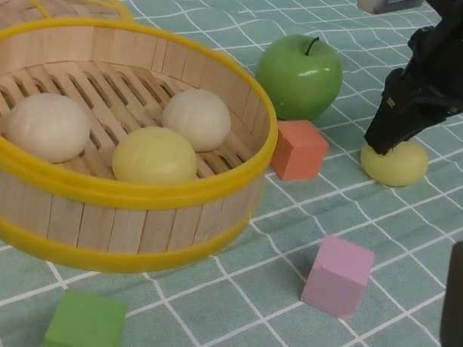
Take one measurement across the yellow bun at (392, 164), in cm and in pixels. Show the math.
Physical size: about 5.5 cm
Opposite edges: (361, 166), (428, 162)
Size in pixels = sqrt((428 - 361)^2 + (166 - 162)^2) = 67 px
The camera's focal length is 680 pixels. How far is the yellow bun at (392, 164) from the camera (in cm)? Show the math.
Depth = focal length * physical size / size in pixels = 680 * 5.5 / 67 = 55.8 cm
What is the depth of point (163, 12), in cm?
76.4
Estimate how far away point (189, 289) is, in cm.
42.1
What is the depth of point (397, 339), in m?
0.417
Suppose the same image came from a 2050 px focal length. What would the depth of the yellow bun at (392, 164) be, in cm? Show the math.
Depth = focal length * physical size / size in pixels = 2050 * 5.5 / 67 = 168.3 cm
